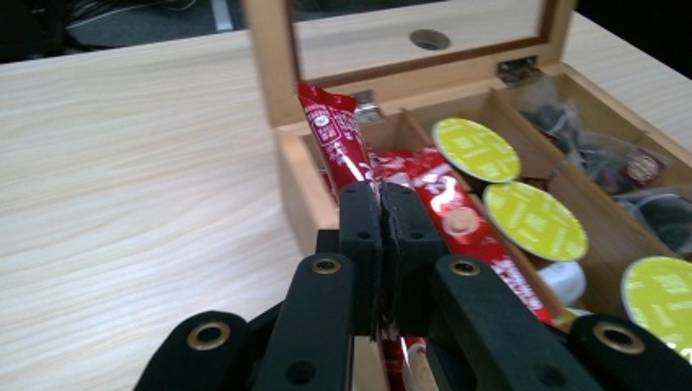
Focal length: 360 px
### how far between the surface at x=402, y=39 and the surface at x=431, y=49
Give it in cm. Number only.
3.7

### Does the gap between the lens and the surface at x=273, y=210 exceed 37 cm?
nope

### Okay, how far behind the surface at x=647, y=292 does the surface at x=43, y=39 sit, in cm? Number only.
112.8

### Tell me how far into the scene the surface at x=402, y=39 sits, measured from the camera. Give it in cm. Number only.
42.1

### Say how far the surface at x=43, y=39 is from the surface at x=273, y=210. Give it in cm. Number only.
156.6

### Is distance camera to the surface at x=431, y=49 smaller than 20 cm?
nope

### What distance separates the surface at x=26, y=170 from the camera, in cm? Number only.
26.4

